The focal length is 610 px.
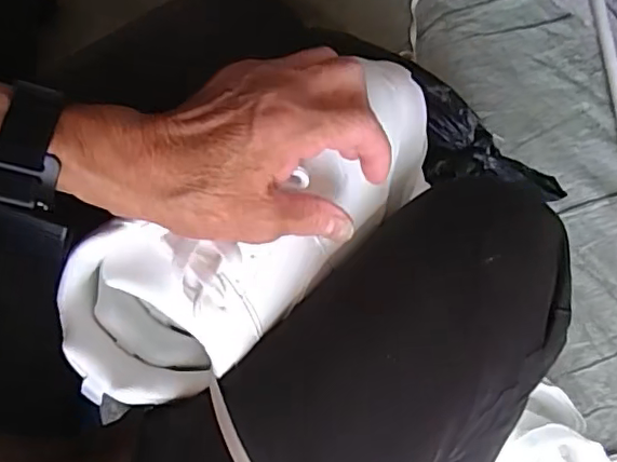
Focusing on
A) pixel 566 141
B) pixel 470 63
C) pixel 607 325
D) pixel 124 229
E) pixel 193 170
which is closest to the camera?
pixel 193 170

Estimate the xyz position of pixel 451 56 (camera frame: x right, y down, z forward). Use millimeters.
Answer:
(215, -264, 920)

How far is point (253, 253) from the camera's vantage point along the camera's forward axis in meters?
0.32

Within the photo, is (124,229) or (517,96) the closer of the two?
(124,229)

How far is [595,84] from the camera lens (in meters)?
0.85

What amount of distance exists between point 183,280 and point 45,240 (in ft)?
0.26

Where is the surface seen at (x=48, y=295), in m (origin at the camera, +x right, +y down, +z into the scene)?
(-0.142, 0.035, 0.334)

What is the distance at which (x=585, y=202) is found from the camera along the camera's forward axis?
786 mm

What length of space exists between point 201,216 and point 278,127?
0.05 metres

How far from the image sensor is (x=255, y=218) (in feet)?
0.92

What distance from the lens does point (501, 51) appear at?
2.982 feet

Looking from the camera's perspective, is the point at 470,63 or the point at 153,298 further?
the point at 470,63

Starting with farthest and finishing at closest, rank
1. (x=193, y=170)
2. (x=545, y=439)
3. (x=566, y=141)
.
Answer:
(x=566, y=141) > (x=545, y=439) > (x=193, y=170)

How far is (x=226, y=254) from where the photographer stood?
31.1 centimetres

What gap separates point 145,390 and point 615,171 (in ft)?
2.31

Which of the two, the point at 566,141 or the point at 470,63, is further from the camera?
the point at 470,63

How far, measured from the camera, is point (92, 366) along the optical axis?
0.32 meters

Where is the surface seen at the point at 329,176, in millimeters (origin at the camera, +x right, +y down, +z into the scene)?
(11, -30, 341)

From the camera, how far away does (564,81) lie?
868 mm

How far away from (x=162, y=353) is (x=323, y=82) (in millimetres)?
170

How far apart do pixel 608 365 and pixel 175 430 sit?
0.59 m

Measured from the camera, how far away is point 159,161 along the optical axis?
27.7 centimetres

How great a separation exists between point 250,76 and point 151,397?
0.17 meters
